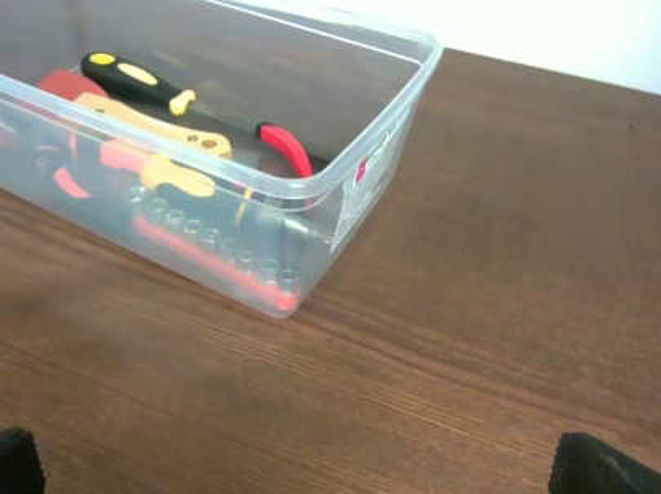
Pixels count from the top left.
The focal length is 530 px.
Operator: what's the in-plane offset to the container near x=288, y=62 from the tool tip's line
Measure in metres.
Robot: 0.008 m to the left and 0.045 m up, then it's aligned.
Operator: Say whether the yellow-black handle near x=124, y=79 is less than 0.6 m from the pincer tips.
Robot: yes
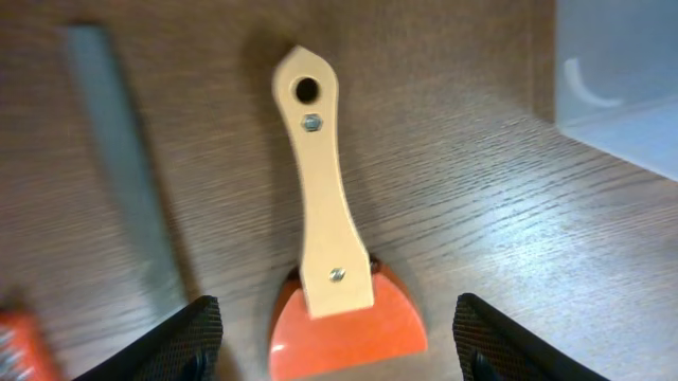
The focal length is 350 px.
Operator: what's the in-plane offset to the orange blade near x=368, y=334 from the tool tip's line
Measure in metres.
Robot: 0.016 m to the right and 0.087 m down, then it's aligned.
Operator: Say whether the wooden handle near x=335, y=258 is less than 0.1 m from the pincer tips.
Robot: yes
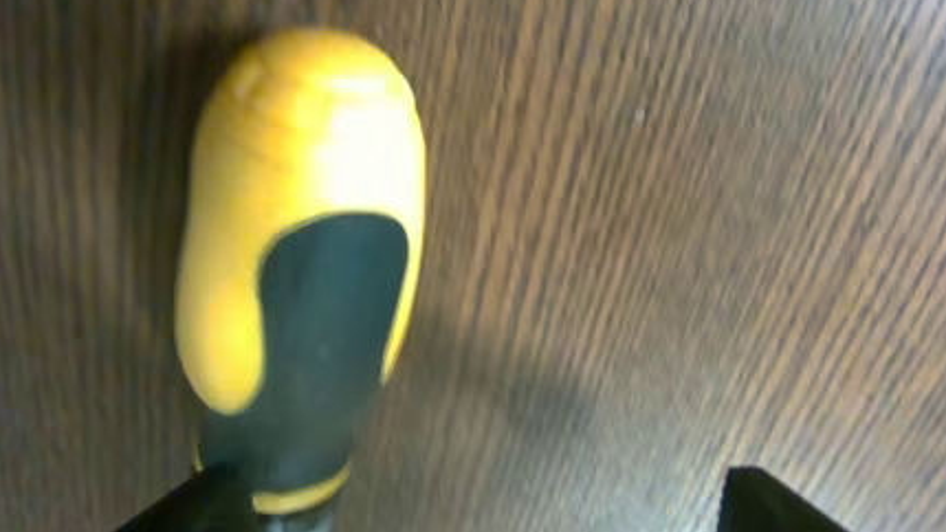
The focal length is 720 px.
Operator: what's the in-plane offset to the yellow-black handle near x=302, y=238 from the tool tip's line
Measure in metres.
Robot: 0.021 m to the left and 0.036 m up, then it's aligned.
